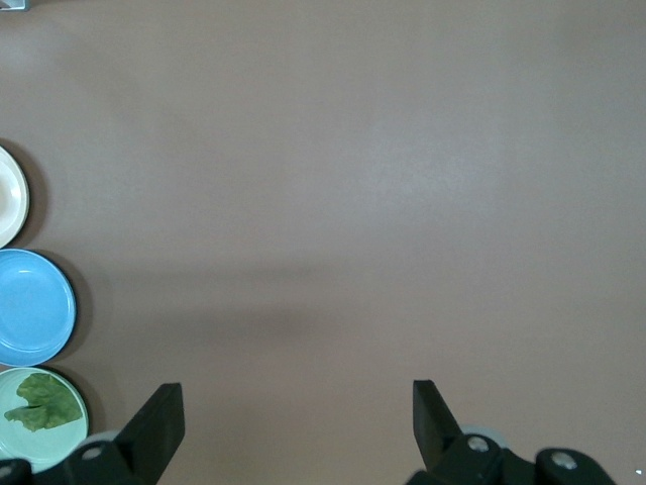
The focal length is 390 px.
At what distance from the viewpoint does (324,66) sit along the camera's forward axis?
606 millimetres

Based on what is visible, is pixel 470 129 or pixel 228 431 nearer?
pixel 470 129

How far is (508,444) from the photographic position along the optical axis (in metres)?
0.635

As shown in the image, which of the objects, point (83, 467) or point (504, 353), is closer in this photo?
point (83, 467)

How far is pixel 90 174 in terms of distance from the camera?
2.105ft

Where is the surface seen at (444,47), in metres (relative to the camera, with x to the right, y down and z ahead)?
(0.182, -0.299, 0.592)

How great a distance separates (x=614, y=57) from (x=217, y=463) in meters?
0.905

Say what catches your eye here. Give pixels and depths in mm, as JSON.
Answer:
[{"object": "lettuce", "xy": [43, 403], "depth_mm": 658}]

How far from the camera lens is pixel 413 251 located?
2.035 feet

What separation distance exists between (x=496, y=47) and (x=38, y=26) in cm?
72.5

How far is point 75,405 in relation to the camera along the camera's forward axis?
65.8cm

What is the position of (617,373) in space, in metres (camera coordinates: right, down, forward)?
(0.464, 0.206, 0.615)

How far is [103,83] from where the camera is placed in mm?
628

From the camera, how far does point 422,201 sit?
0.613m

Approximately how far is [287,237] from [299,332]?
0.157 meters

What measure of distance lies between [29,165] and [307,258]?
490 millimetres

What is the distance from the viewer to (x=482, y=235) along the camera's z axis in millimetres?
612

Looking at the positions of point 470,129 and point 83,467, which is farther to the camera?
point 470,129
